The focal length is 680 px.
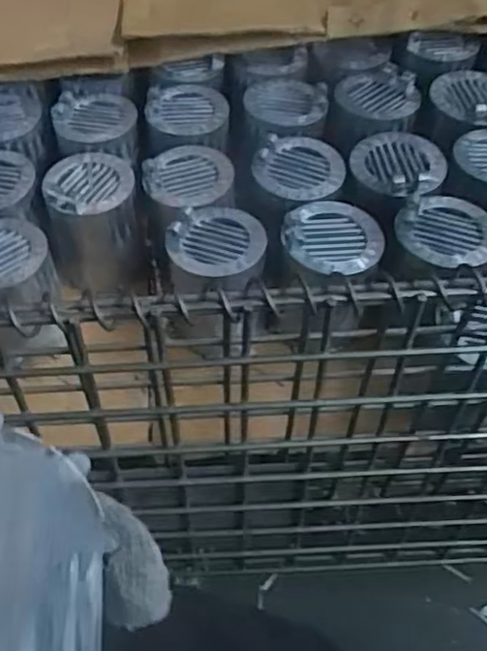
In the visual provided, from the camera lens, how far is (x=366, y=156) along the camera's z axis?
0.642 meters

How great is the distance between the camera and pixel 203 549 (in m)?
0.640

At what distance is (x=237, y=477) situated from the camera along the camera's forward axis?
1.764 feet

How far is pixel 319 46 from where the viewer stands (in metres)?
0.720

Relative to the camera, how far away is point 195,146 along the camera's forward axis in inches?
25.93

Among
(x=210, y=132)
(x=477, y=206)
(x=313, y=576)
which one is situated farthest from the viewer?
(x=313, y=576)

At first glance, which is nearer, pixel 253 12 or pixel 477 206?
pixel 477 206

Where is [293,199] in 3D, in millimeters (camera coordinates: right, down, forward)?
(44, -113, 612)

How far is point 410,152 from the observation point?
0.637 metres

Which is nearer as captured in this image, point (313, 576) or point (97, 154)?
point (97, 154)

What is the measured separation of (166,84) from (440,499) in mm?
485

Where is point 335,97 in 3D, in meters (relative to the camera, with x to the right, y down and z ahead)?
(0.092, -0.230, 0.691)

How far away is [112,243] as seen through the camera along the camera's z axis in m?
0.645

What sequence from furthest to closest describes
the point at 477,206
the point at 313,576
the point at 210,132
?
the point at 313,576
the point at 210,132
the point at 477,206

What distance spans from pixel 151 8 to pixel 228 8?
0.083 meters

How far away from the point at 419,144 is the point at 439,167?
0.109 feet

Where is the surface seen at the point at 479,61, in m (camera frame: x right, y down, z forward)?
(0.239, -0.269, 0.710)

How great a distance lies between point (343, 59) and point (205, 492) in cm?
46.3

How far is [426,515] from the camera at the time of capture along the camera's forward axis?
60.5 cm

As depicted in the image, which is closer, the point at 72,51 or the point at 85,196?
the point at 85,196

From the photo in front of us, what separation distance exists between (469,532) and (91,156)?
1.606ft

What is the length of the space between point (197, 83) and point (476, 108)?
27.7 cm

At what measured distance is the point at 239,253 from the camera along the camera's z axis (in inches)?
22.65
